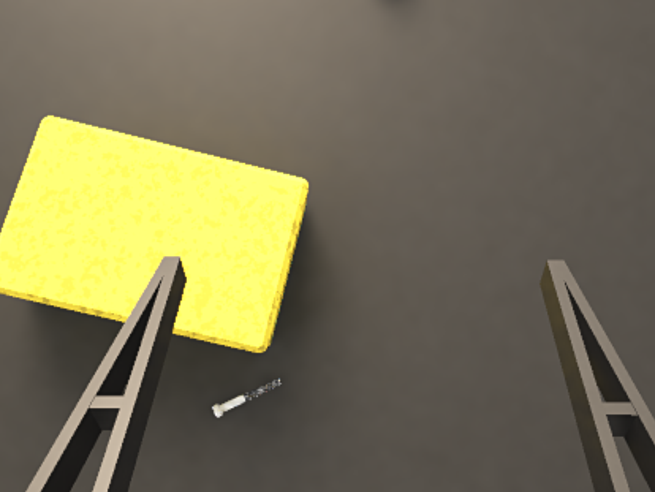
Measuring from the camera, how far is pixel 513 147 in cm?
26.4

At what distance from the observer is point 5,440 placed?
0.782 feet

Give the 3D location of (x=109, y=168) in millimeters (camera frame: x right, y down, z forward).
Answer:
(-75, -27, 214)

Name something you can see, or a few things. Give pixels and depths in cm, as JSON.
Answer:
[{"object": "sponge", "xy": [140, 214], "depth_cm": 21.3}]

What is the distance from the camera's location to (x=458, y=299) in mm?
254

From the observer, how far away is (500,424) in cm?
24.9

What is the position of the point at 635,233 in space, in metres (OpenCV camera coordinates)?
(0.135, -0.006, 0.262)

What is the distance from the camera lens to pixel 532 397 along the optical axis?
25.1 cm

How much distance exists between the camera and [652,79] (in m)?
0.27

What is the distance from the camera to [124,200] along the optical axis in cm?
21.3

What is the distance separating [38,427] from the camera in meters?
0.24

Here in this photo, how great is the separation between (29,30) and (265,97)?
103 mm

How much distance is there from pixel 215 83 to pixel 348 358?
0.420 feet
